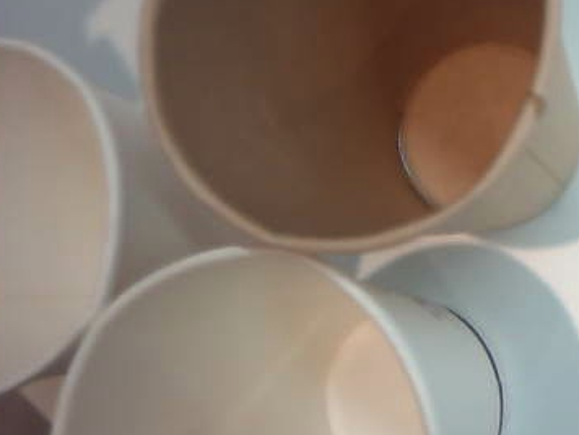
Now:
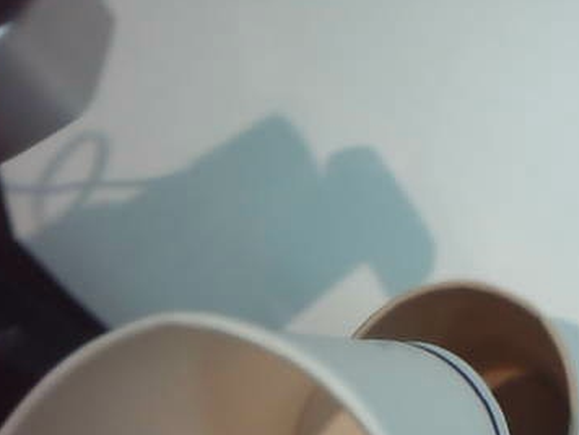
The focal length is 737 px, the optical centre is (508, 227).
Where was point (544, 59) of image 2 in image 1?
out of view
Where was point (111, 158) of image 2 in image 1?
out of view
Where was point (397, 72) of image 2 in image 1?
out of view
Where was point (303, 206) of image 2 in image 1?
out of view
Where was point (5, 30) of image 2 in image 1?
out of view
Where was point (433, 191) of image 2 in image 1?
out of view
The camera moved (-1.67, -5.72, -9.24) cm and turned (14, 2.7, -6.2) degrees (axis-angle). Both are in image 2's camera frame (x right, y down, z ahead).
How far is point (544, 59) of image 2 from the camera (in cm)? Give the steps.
Match in image 1: out of view, so can't triangulate
Depth ≈ 35.8 cm
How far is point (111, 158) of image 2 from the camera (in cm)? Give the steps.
Match in image 1: out of view, so can't triangulate
Depth ≈ 38.3 cm
